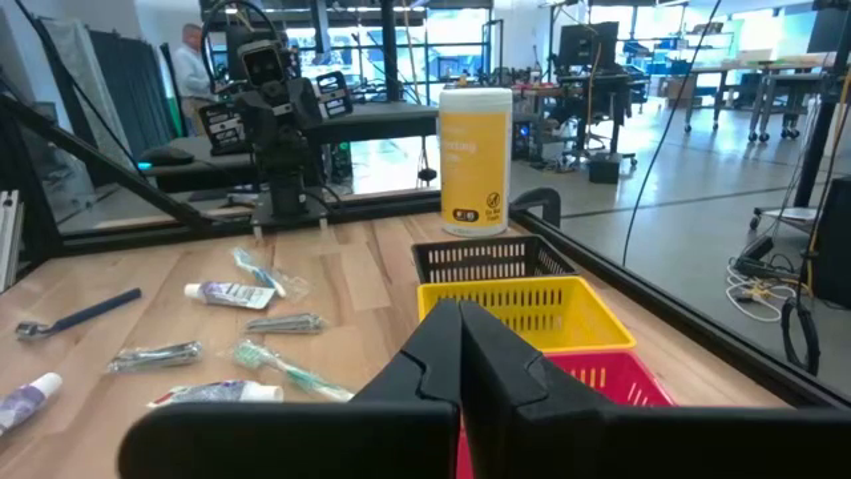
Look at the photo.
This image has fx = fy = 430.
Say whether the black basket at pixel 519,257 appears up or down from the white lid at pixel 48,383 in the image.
up
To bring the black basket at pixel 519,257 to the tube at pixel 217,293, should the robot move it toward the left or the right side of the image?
left
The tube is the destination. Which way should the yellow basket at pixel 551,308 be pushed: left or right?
left
